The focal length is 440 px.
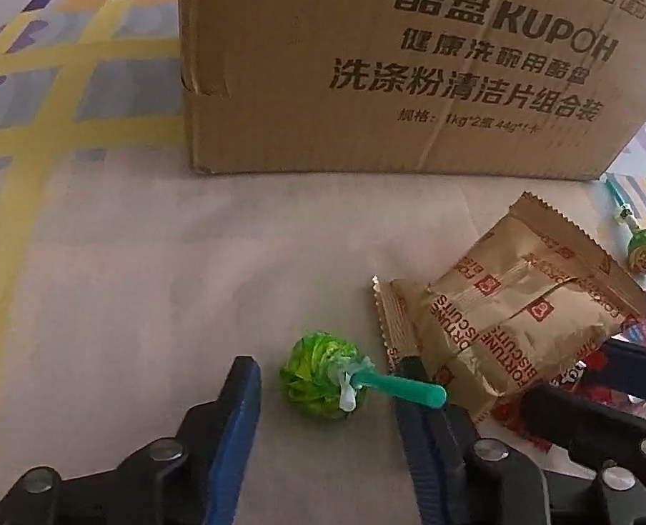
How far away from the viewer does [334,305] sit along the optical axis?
15.1 centimetres

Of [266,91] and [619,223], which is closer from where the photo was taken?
[266,91]

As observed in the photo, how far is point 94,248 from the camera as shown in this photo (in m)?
0.148

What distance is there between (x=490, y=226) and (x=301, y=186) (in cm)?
8.5

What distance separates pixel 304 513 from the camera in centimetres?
11.0

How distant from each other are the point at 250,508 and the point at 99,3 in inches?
13.94

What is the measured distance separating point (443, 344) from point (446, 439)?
1.73 inches

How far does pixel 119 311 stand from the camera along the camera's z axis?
13.6 cm

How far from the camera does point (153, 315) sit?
13.8cm

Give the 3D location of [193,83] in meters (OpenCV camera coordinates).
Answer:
(-0.044, -0.060, 0.135)

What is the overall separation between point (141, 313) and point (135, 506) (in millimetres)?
85

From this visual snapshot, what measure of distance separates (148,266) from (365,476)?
0.101 meters

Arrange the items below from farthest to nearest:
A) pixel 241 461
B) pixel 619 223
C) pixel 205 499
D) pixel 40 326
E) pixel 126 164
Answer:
1. pixel 619 223
2. pixel 126 164
3. pixel 40 326
4. pixel 241 461
5. pixel 205 499

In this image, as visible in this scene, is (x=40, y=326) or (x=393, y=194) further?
(x=393, y=194)

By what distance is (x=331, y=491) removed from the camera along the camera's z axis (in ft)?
0.377

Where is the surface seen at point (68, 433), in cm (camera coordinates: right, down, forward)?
(-7.7, 5.2, 11.0)

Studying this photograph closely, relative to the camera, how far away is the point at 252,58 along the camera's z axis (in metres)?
0.130

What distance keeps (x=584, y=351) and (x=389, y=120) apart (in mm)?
110

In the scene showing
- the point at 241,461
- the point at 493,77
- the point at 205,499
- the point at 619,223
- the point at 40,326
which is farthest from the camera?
the point at 619,223

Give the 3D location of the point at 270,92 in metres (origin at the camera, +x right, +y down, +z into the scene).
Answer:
(-0.018, -0.059, 0.144)

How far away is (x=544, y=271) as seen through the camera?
0.396ft

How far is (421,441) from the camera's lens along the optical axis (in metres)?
0.086

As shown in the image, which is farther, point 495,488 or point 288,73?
point 288,73
